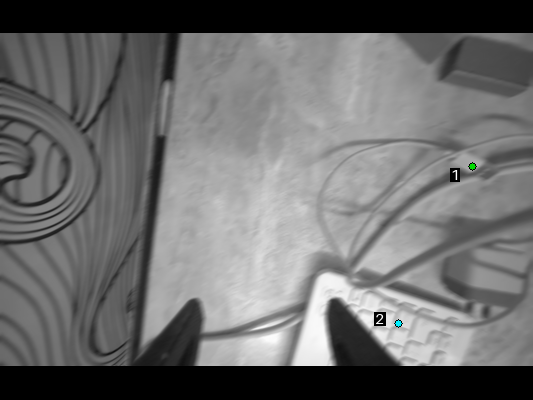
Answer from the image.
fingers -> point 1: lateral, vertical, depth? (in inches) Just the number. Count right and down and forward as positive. [7.9, -1.4, 4.4]
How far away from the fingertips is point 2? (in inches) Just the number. 7.2
